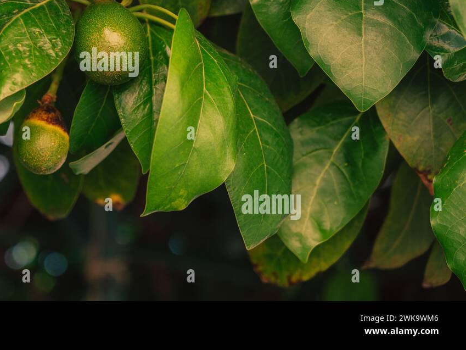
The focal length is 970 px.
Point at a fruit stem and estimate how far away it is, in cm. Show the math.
Position in the image: (154, 8)
Edges: (129, 8), (178, 16)
Apparent size = sqrt((178 - 129)^2 + (16 - 8)^2) = 50 px
Actual size: about 3.0 cm
Depth = focal length * actual size / apparent size = 970 * 3.0 / 50 = 58.2 cm
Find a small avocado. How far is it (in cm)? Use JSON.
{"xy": [109, 42], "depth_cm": 55.0}
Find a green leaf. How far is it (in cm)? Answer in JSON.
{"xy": [366, 23], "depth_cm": 55.6}
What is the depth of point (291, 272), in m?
0.737
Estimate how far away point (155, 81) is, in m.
0.580
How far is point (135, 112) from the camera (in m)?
0.568
